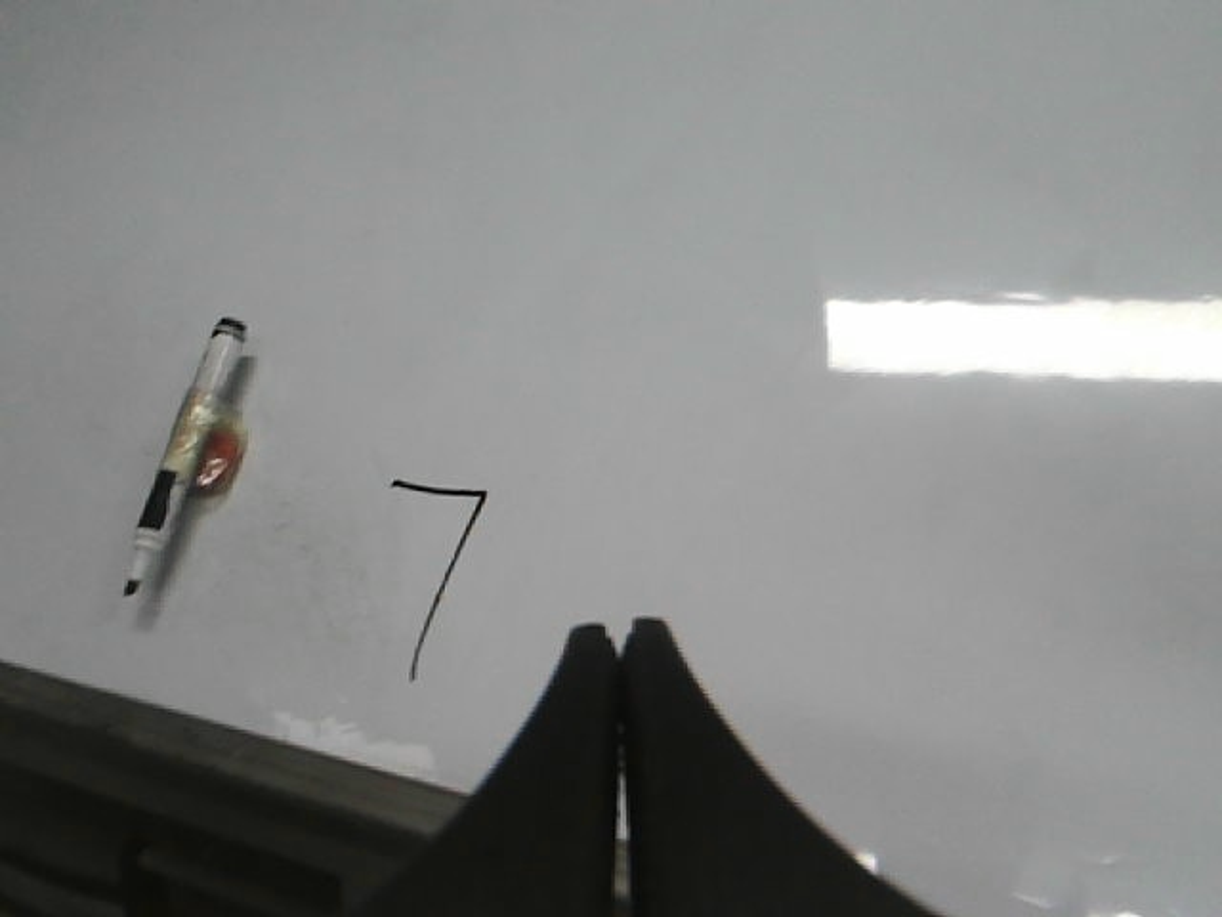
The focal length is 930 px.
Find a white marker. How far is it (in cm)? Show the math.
Position in the image: (205, 411)
Edge pixels: (131, 595), (240, 324)
Size in the image = sqrt((240 - 131)^2 + (595 - 324)^2) = 292 px
True size ≈ 13.9 cm
Distance = focal length * true size / size in the image = 930 * 13.9 / 292 = 44.3 cm
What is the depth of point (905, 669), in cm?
32.7
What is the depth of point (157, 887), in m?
0.528
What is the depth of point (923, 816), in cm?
30.9
